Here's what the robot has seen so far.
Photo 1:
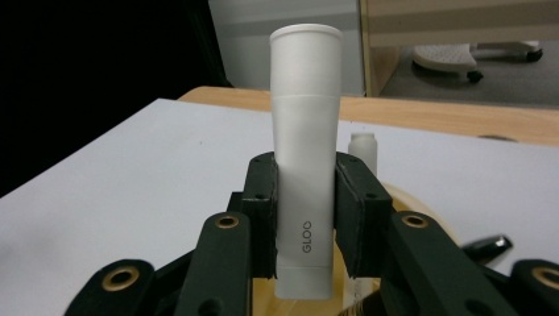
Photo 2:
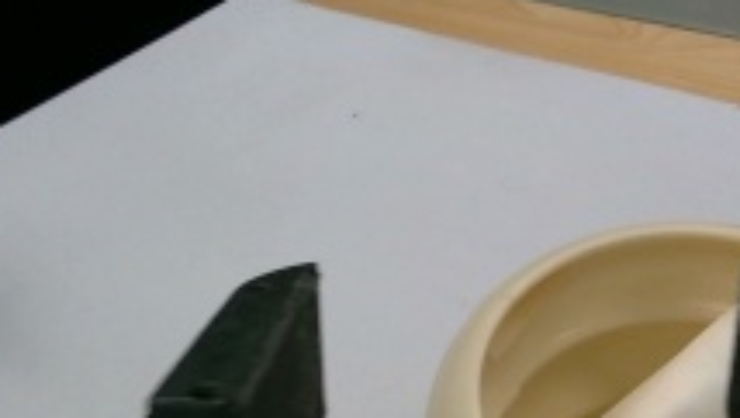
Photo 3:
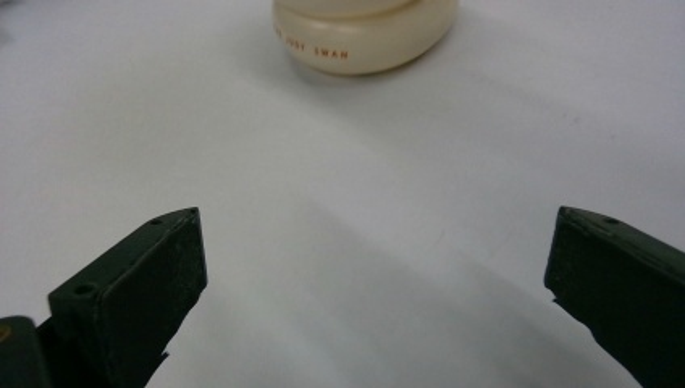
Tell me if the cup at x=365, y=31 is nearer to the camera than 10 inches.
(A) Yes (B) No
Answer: A
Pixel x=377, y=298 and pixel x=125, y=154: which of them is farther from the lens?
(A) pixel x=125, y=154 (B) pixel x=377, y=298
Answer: A
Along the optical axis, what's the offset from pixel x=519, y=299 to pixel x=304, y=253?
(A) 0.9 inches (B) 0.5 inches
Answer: A
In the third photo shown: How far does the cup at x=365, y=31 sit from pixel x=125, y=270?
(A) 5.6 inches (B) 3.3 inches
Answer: A
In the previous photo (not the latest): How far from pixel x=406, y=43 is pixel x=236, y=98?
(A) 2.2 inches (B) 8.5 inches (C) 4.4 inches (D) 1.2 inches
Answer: C
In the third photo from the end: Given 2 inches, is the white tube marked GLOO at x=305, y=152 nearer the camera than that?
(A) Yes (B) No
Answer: B
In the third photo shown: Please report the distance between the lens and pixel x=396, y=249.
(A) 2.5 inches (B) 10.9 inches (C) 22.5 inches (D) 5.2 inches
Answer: D
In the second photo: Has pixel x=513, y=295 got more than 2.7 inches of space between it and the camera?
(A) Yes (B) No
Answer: A
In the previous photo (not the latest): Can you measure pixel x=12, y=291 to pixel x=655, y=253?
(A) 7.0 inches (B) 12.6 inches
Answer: B
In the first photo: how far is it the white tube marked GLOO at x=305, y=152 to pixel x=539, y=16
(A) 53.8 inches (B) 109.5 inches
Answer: A
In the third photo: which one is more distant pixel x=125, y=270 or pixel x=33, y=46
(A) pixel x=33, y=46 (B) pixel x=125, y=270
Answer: A
